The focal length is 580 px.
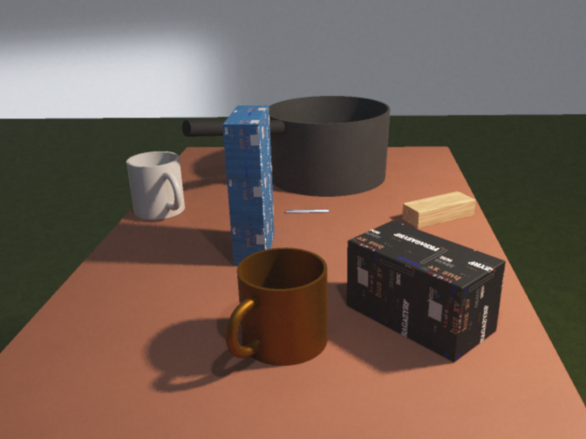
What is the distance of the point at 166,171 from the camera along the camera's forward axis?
0.803 m

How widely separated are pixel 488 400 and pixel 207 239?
0.414 m

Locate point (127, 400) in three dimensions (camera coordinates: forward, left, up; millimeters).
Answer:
(477, 137, -150)

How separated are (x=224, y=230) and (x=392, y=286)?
31.0 cm

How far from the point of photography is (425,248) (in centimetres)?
54.7

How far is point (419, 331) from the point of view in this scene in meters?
0.531

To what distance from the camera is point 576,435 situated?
1.408 feet

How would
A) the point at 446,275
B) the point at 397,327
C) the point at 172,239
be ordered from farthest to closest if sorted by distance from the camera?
the point at 172,239
the point at 397,327
the point at 446,275

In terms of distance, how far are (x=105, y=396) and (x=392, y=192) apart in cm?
55.4

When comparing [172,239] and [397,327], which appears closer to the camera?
[397,327]

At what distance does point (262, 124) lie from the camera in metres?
0.649

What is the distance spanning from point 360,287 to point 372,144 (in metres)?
0.356

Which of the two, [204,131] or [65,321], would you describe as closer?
[65,321]

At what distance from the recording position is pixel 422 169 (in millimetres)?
991

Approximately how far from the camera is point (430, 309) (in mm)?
513

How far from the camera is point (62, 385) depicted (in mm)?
496

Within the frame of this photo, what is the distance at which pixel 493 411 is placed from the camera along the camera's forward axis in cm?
45.4

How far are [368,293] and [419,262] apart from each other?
0.070 metres

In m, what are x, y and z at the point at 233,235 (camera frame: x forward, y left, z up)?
(0.670, 0.070, -0.019)

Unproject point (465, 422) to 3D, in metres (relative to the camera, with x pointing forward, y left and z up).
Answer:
(0.444, -0.132, -0.157)

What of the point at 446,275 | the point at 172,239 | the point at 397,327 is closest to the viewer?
the point at 446,275

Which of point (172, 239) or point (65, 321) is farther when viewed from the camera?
point (172, 239)

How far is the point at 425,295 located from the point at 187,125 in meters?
0.402
